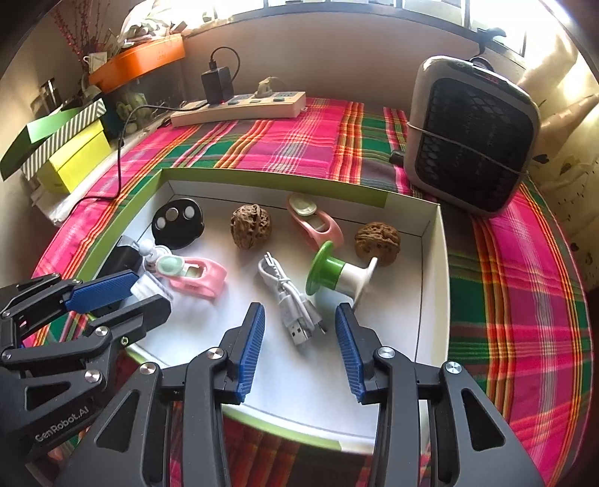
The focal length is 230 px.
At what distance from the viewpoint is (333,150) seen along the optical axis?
242mm

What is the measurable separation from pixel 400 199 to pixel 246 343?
125mm

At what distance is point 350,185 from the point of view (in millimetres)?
144

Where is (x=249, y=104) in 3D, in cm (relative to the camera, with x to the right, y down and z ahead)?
(-7.7, -23.3, 30.7)

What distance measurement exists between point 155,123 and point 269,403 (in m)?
0.597

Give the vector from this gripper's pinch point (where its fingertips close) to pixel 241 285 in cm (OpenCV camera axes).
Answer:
(-3.8, -1.4, 1.7)

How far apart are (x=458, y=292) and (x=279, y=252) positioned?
0.132 meters

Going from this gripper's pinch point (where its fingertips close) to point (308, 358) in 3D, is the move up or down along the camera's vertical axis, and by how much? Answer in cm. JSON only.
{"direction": "down", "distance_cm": 2.2}

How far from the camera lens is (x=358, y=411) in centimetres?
9.7

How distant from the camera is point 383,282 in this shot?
0.140 metres

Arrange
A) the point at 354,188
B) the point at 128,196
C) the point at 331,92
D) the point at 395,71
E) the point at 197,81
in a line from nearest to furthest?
1. the point at 354,188
2. the point at 128,196
3. the point at 395,71
4. the point at 331,92
5. the point at 197,81

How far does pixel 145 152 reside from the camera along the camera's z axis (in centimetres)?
30.2

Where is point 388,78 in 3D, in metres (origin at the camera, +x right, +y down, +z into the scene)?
(0.178, -0.338, 0.332)

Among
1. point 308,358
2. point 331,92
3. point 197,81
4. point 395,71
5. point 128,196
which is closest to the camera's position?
point 308,358

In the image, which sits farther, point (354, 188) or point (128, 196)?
point (128, 196)

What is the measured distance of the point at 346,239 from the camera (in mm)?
162

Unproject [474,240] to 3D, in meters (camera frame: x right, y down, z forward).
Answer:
(0.154, -0.010, 0.158)

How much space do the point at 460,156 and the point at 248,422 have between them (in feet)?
0.714

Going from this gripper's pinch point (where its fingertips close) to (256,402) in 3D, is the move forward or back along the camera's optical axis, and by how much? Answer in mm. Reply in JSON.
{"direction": "back", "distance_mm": 26}

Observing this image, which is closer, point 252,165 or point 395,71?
point 252,165

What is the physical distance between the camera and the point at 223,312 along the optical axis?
5.34 inches

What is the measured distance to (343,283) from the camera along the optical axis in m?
0.117

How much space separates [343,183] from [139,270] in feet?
0.538

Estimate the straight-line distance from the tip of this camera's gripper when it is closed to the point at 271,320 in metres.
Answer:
0.017

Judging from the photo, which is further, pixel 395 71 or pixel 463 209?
pixel 395 71

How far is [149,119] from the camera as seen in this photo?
40.9 centimetres

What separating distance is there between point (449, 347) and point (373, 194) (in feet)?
0.367
